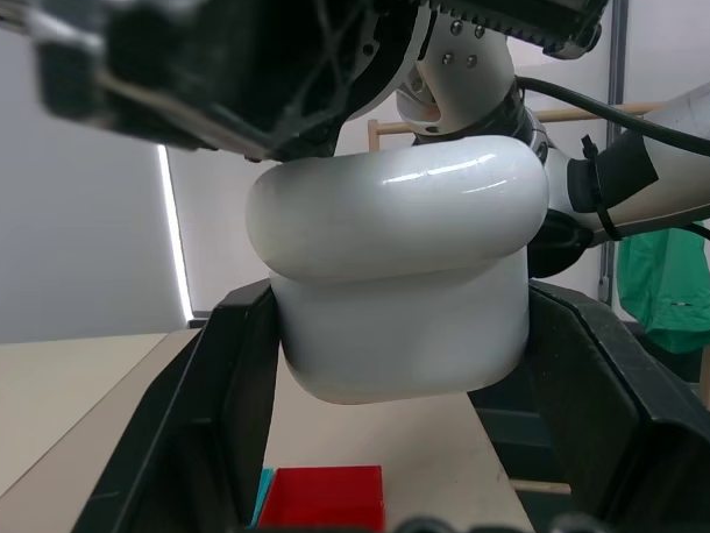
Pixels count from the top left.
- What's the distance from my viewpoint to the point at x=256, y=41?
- 0.069 m
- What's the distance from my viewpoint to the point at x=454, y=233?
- 0.072 m
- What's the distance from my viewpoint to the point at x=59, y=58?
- 0.063 m
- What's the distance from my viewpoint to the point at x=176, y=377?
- 0.066 m
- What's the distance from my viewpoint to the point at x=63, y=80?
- 0.065 m
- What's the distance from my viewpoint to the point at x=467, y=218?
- 0.071 m
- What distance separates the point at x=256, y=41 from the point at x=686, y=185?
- 0.254 m
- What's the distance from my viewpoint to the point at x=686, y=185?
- 0.239 m
